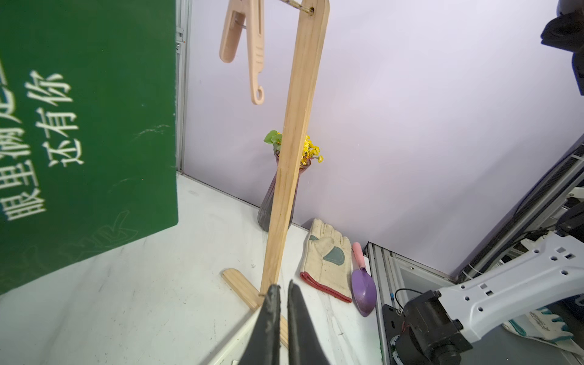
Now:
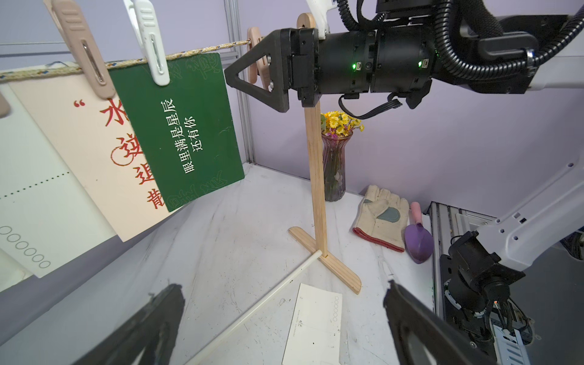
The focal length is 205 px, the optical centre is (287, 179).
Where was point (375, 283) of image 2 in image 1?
[327, 349]
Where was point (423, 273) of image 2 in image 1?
[370, 329]
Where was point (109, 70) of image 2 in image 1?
out of view
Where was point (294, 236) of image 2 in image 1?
[229, 282]
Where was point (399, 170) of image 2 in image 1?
[345, 207]
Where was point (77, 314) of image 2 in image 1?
out of view
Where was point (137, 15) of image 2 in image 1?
out of view
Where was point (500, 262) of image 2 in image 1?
[461, 331]
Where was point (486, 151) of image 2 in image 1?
[420, 203]
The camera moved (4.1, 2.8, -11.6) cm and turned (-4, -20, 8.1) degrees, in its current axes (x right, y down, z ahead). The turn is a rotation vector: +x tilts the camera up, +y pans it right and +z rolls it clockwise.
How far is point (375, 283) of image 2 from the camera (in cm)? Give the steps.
In image 1: (327, 349)
Lens distortion: small, but non-square pixels can throw off triangulation
Estimated depth ≈ 45.9 cm
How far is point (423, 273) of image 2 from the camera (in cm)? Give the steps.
In image 1: (370, 329)
Lens distortion: small, but non-square pixels can throw off triangulation
Estimated depth ≈ 47.6 cm
